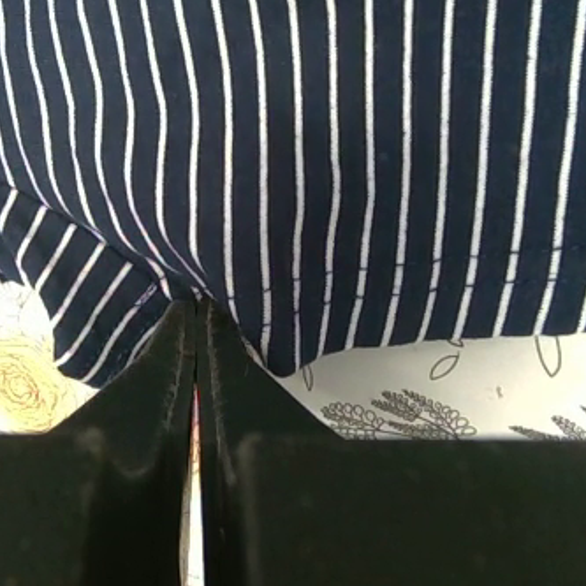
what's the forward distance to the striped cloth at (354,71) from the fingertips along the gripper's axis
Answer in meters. roughly 0.013m
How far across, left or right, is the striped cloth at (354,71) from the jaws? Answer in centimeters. right 2.6cm
